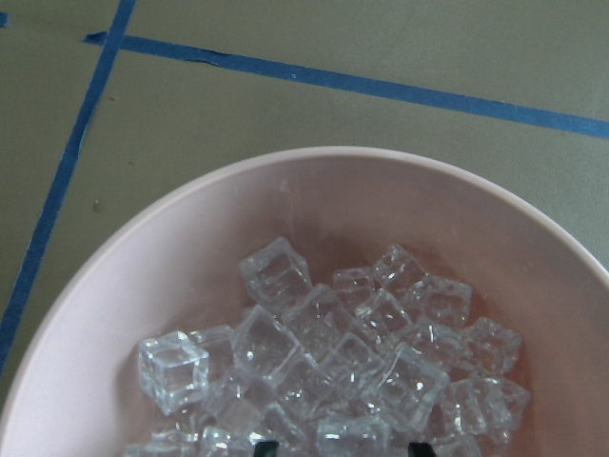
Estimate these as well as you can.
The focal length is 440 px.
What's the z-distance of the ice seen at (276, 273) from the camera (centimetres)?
The ice seen at (276, 273) sits about 19 centimetres away.
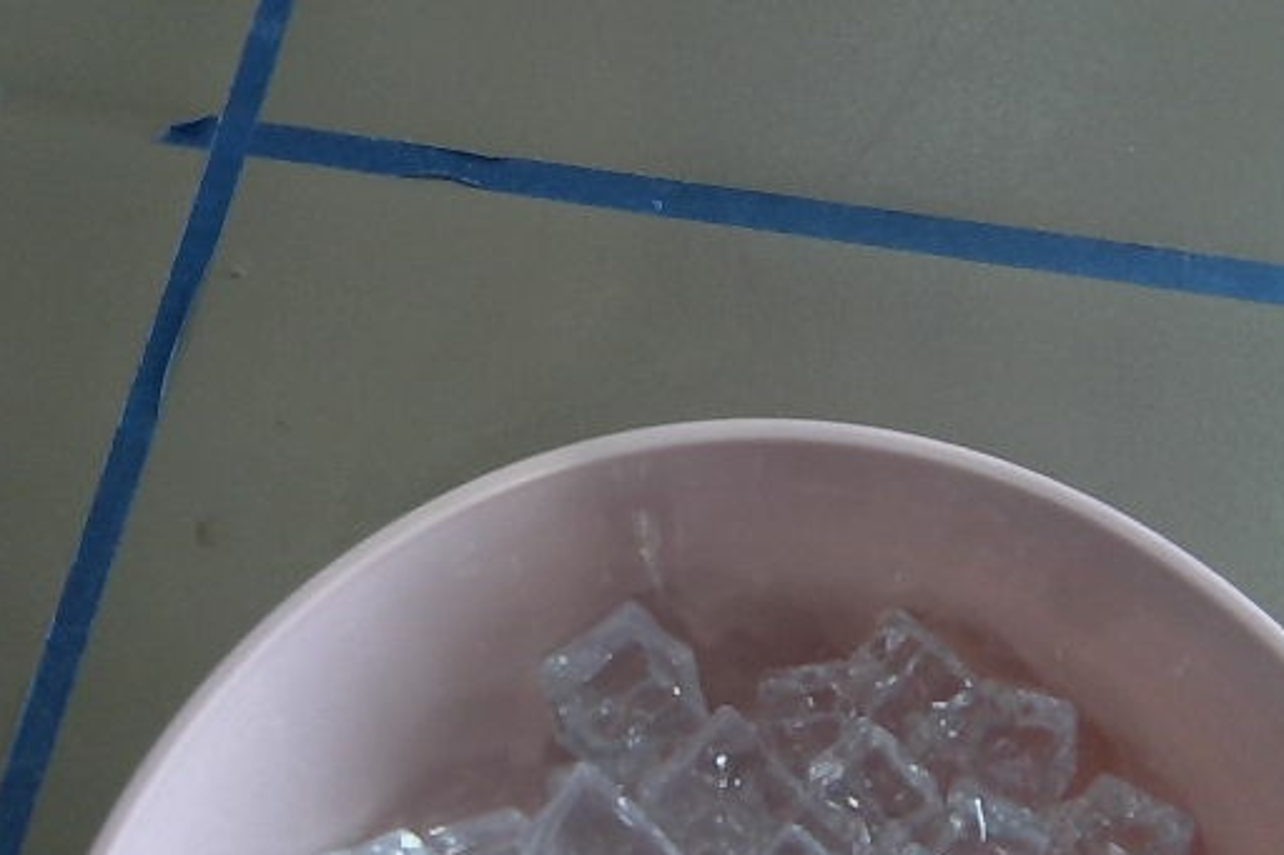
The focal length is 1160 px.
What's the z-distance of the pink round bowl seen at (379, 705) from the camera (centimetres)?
The pink round bowl seen at (379, 705) sits about 20 centimetres away.
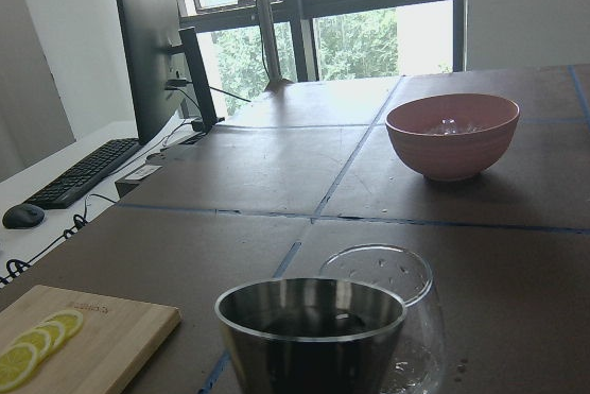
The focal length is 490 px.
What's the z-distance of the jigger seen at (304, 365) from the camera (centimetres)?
The jigger seen at (304, 365) sits about 15 centimetres away.
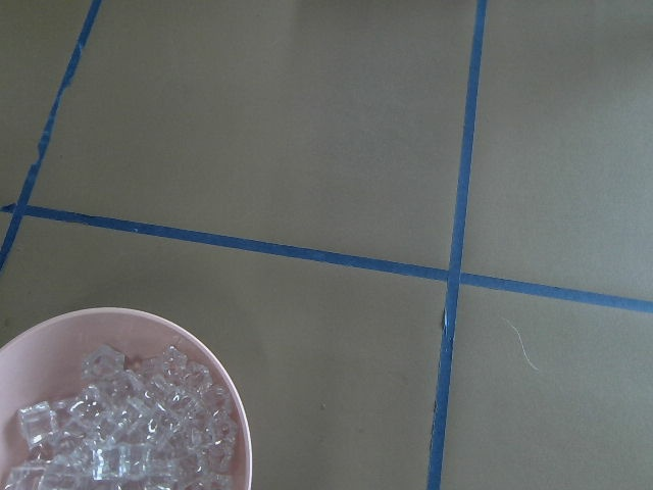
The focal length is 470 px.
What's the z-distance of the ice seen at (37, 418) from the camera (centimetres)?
The ice seen at (37, 418) sits about 35 centimetres away.
